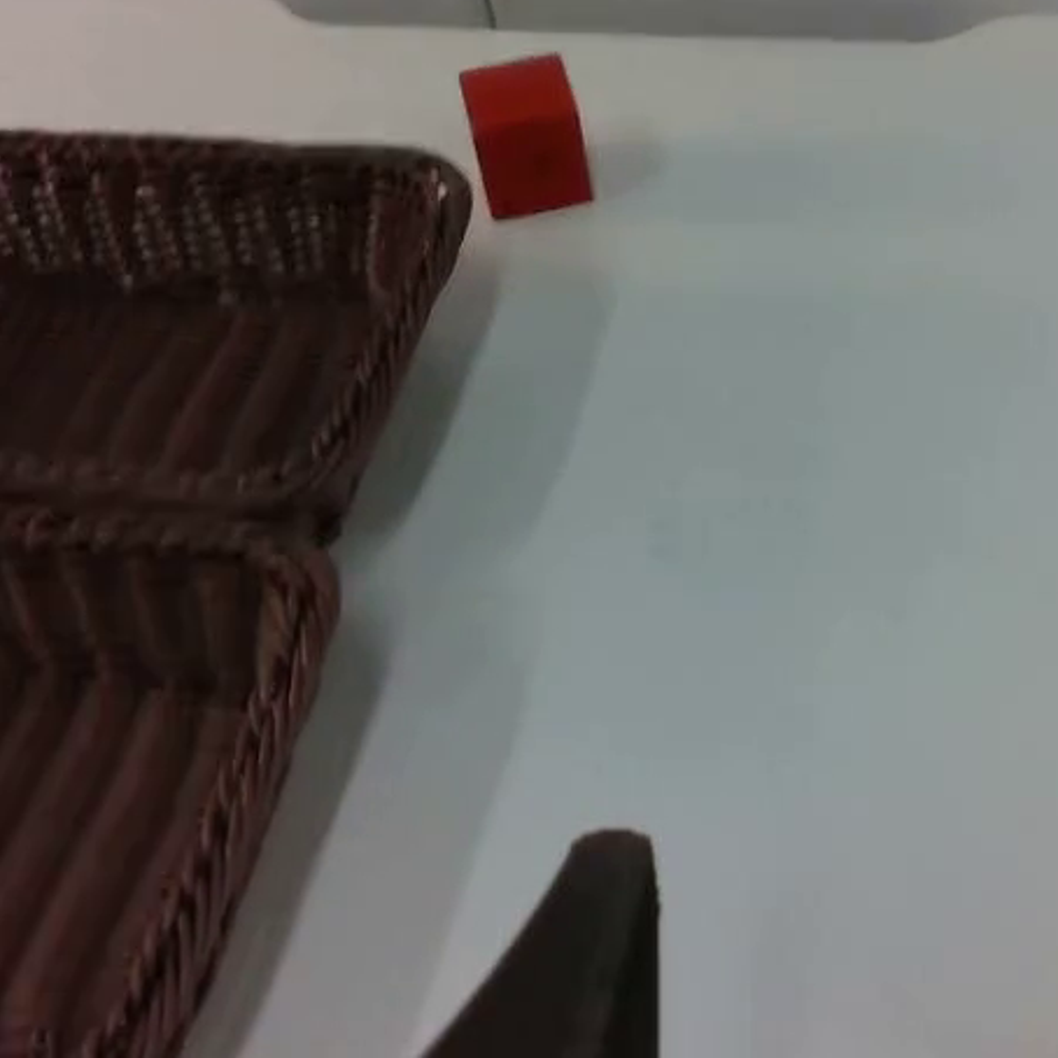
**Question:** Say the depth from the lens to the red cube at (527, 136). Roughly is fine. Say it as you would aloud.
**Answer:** Sixty-three centimetres.

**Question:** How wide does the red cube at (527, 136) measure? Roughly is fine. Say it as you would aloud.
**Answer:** Five centimetres.

